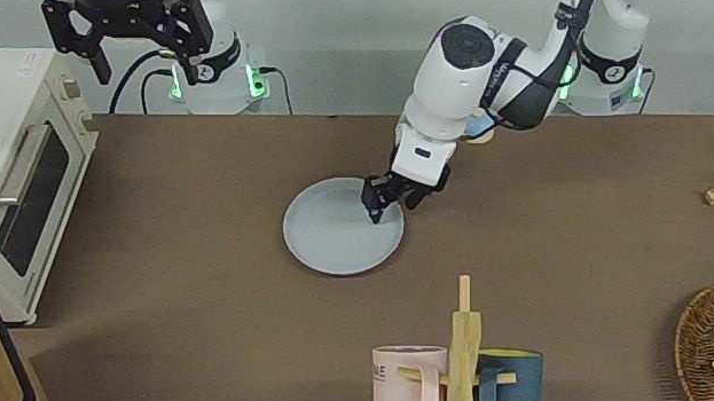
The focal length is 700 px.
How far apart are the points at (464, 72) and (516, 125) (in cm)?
14.1
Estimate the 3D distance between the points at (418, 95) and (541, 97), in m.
0.163
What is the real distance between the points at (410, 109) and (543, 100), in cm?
17.6
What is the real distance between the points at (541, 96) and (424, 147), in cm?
16.7
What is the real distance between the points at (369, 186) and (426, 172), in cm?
12.9
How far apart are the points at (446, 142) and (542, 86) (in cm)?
14.5
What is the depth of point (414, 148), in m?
0.936
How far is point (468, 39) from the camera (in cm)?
86.1
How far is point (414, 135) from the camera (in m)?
0.939
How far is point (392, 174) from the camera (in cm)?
102.1
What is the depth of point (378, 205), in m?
1.069
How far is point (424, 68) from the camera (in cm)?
88.1
